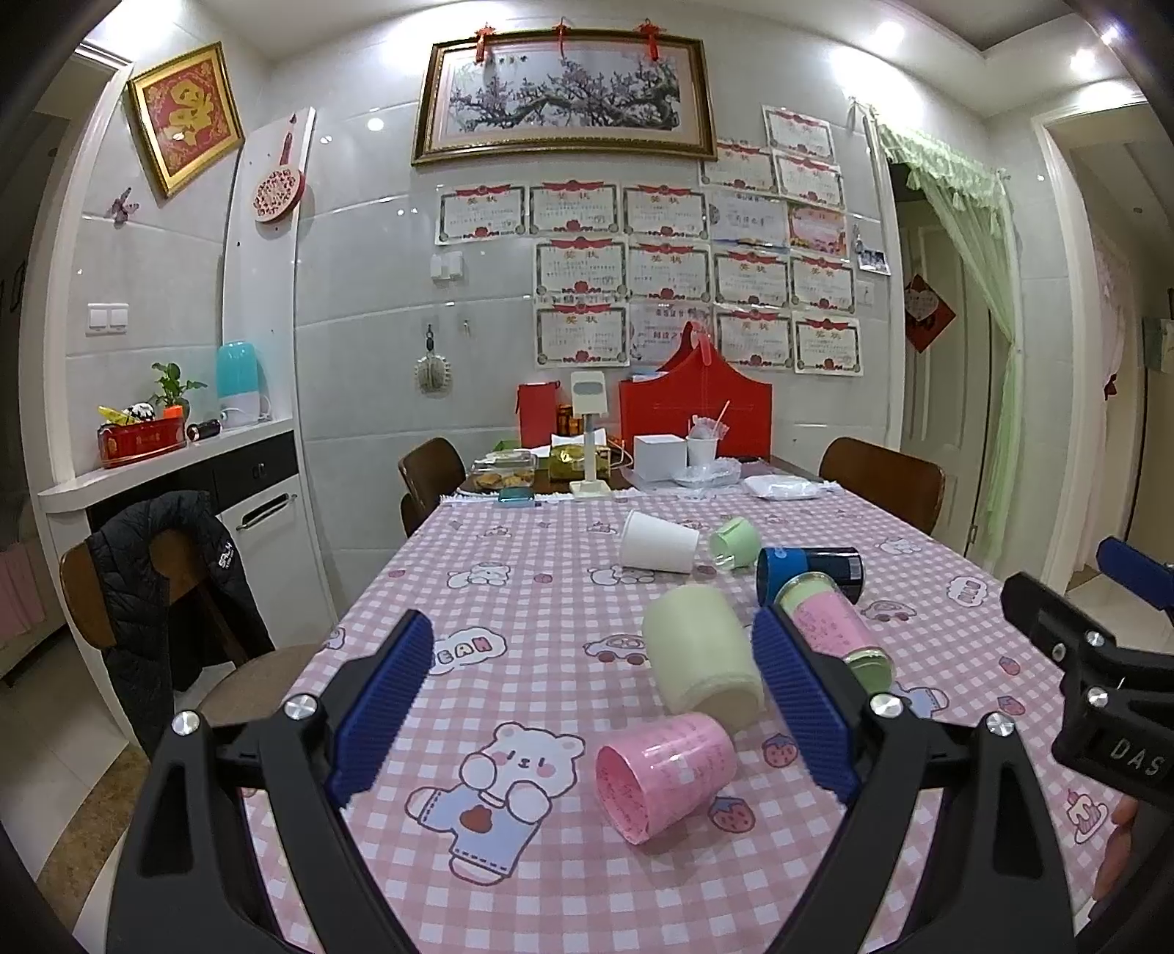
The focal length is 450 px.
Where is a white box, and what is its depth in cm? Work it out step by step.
Position in the image: (659, 459)
Edges: (633, 459), (687, 459)
Size in the image = 687 - 633 = 54 px
Real size ≈ 11.8 cm
Distance from the camera = focal length × real size / size in the image = 450 × 11.8 / 54 = 98.3 cm
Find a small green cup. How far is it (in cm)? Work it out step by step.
Position in the image: (736, 541)
Edges: (731, 519), (738, 569)
Size in the image = √((738 - 731)² + (569 - 519)²) = 50 px
Real size ≈ 6.2 cm
Distance from the camera = focal length × real size / size in the image = 450 × 6.2 / 50 = 55.8 cm
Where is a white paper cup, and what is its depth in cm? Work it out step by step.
Position in the image: (659, 544)
Edges: (620, 537), (696, 552)
Size in the image = √((696 - 620)² + (552 - 537)²) = 77 px
Real size ≈ 9.2 cm
Distance from the camera = focal length × real size / size in the image = 450 × 9.2 / 77 = 53.8 cm
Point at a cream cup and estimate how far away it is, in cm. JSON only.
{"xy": [705, 657], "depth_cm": 27.6}
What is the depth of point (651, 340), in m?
1.300
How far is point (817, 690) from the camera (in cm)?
7.7
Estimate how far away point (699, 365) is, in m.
1.125
